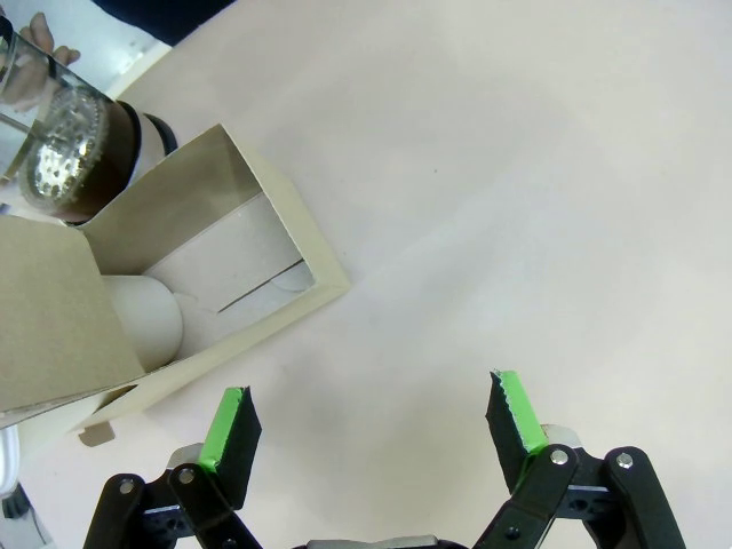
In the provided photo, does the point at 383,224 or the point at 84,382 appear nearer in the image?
the point at 84,382

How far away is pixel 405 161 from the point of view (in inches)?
9.62

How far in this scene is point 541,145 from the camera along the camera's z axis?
0.23 metres

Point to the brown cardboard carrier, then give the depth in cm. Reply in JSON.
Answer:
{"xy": [205, 285], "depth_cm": 25.6}

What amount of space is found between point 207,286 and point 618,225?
0.866 ft

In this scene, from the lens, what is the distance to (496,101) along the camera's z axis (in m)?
0.24

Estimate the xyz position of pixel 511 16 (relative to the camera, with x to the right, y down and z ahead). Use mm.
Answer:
(105, -189, 242)

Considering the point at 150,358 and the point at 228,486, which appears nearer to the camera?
the point at 228,486

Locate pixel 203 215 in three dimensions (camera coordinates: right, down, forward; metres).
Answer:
(-0.099, -0.039, 0.236)

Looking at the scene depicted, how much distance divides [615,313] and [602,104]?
0.14m

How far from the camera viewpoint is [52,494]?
0.875 ft

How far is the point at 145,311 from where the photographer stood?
0.694 ft

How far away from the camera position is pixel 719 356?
0.669ft

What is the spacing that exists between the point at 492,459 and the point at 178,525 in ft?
0.62

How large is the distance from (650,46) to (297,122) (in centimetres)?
27.4

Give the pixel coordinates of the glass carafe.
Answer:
(70, 160)

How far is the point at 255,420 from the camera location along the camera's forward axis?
5.39 inches

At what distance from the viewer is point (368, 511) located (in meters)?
0.23

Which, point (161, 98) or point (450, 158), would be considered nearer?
point (450, 158)
